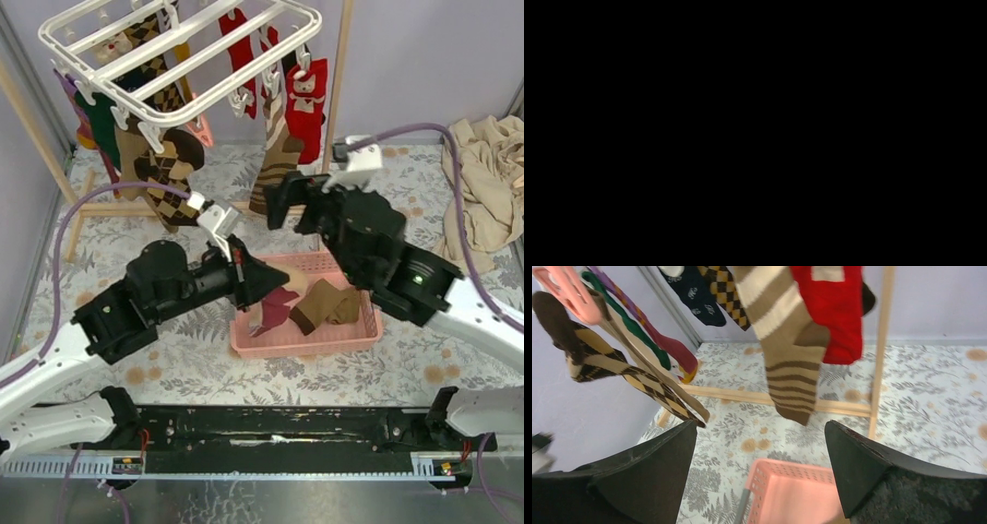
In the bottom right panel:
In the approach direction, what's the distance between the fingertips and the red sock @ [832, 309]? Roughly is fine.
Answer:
Approximately 18 centimetres.
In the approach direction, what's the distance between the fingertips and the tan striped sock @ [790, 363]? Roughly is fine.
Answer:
Approximately 15 centimetres.
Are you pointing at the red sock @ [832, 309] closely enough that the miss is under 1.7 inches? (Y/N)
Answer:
N
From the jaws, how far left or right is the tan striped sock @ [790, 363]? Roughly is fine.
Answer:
My estimate is 4 centimetres to the right.
